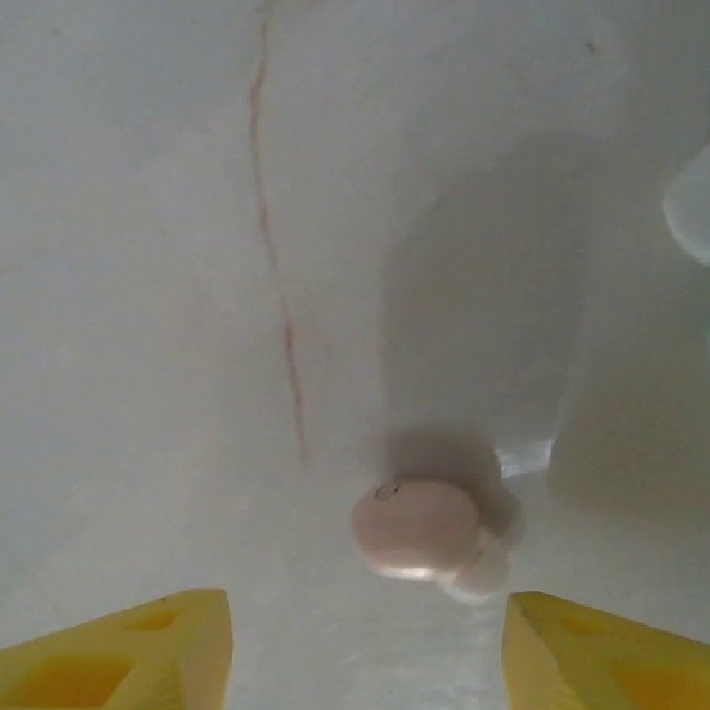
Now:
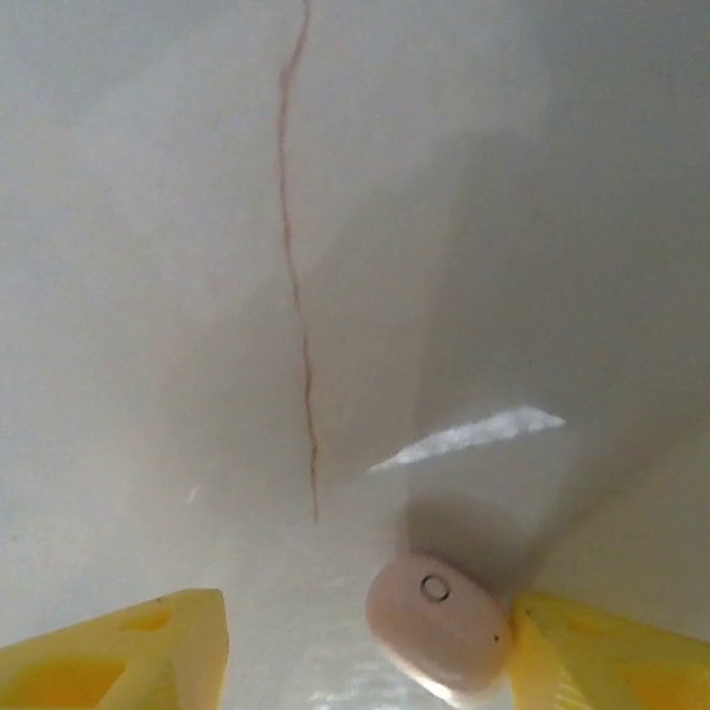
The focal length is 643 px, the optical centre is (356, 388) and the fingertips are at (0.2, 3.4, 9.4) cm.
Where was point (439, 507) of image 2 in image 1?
[408, 429]
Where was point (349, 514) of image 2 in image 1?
[331, 449]
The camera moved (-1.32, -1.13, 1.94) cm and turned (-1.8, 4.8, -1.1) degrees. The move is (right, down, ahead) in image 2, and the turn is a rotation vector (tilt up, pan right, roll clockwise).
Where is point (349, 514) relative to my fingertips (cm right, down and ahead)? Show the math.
Same point in image 1: (331, 449)
Lens distortion: small
Without the rotation = (331, 449) rotated by (1.8, -4.8, 1.1) degrees = (276, 428)
Disparity in y = 428 − 514 = -86 px
Pixels from centre = 428 − 388 = 40 px
Depth = (focal length × move down − pixels from centre × move ahead) / disparity = (643 × (-1.13) − 40 × 1.94) / (-86) = (-726.59 − 77.6) / (-86) = -804.19 / (-86) = 9.4 cm
Right of the camera = (x − centre x) × depth / focal length = (349 − 356) × 9.4 / 643 = -0.1 cm
Down from the camera = (y − centre y) × depth / focal length = (514 − 388) × 9.4 / 643 = 1.8 cm
Offset = (right, down, depth) − fingertips = (-0.1, 1.8, 9.4) − (0.2, 3.4, 9.4) = (-0.3, -1.6, 0.0) cm
Between the fingers? maybe
